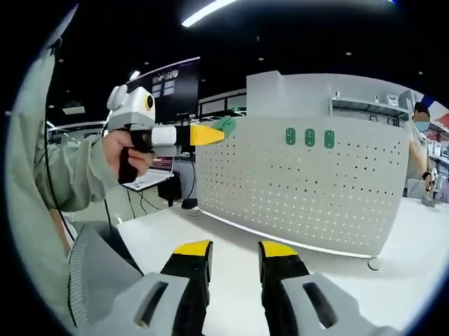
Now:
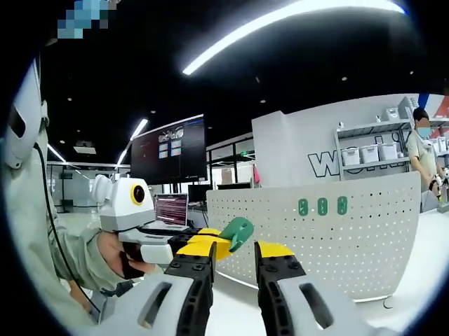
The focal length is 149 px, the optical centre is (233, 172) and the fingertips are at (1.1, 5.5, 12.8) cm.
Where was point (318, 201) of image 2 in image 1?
[305, 131]
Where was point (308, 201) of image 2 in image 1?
[295, 130]
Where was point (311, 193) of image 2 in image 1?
[299, 124]
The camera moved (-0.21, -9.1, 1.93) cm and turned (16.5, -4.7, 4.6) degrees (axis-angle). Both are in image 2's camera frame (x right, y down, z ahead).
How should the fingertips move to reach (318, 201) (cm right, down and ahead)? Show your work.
Same point in image 1: (305, 131)
Lens distortion: too large to triangulate
Depth by eye ≈ 31.3 cm
Right of the camera ≈ 20.5 cm
Down from the camera ≈ 7.1 cm
Offset = (right, down, depth) − fingertips = (20.5, 7.1, 31.3) − (1.1, 5.5, 12.8) = (19.4, 1.6, 18.5) cm
Would closing now pinch that exact spot? no
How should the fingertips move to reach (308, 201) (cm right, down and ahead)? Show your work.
Same point in image 1: (295, 130)
Lens distortion: too large to triangulate
Depth by eye ≈ 33.0 cm
Right of the camera ≈ 18.5 cm
Down from the camera ≈ 7.2 cm
Offset = (right, down, depth) − fingertips = (18.5, 7.2, 33.0) − (1.1, 5.5, 12.8) = (17.4, 1.7, 20.2) cm
Would closing now pinch that exact spot? no
